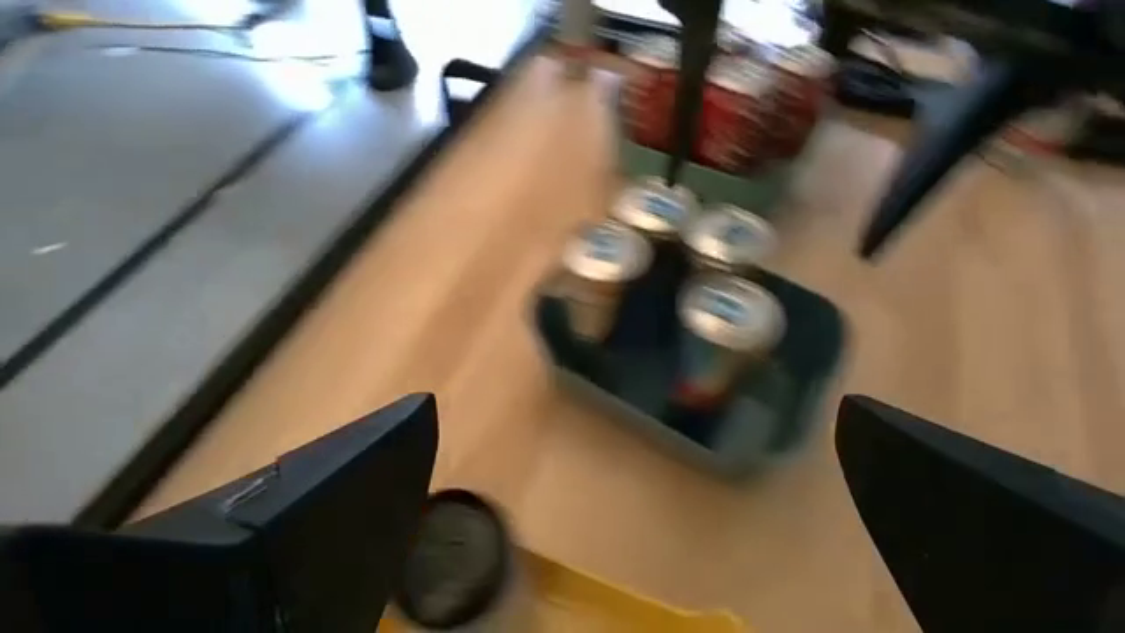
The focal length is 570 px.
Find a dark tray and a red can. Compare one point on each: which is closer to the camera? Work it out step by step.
Dark tray: pixel (732, 440), depth ~ 42.2 cm
Red can: pixel (654, 55), depth ~ 51.8 cm
Depths: 42.2 < 51.8
Closer to the camera: dark tray
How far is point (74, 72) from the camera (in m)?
2.304
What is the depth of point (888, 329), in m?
0.495
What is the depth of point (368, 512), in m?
0.079
